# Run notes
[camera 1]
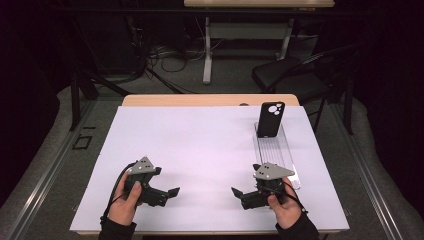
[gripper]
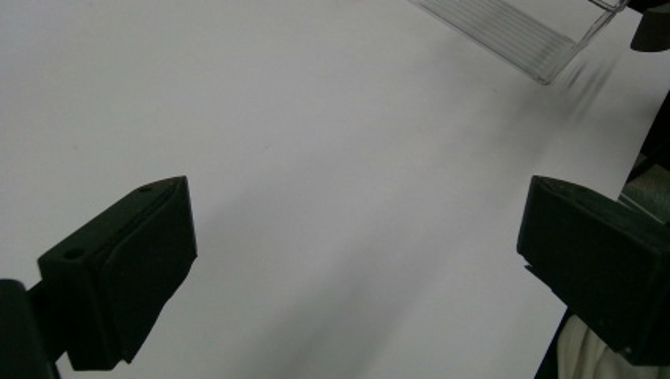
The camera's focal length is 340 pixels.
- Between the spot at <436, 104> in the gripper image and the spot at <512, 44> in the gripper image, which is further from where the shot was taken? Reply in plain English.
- Looks like the spot at <512, 44> in the gripper image.
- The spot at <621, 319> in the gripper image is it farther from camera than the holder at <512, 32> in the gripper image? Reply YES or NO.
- NO
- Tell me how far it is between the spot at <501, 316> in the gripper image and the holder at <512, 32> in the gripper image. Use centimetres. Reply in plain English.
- Looks like 29.2 cm.
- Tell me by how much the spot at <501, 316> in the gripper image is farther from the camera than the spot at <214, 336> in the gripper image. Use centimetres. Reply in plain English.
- Around 3.1 cm, I think.
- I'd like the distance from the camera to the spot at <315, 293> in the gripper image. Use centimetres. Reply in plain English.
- About 18.0 cm from the camera.
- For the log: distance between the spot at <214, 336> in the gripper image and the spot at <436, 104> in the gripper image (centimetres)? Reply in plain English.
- 22.4 cm
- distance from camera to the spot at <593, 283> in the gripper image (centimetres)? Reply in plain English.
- I'd estimate 7.1 cm.
